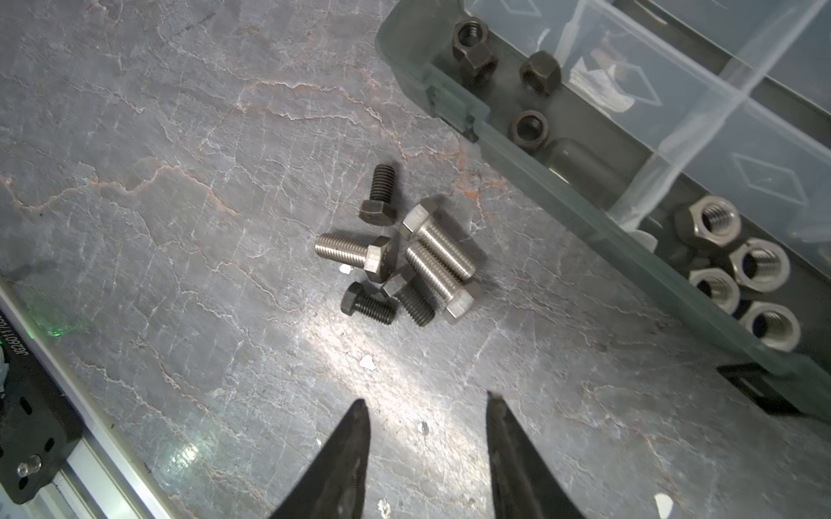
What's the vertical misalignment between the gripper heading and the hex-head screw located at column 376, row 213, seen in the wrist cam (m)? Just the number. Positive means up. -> +0.030
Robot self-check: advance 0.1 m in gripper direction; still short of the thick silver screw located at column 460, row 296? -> nope
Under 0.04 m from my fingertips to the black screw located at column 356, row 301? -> nope
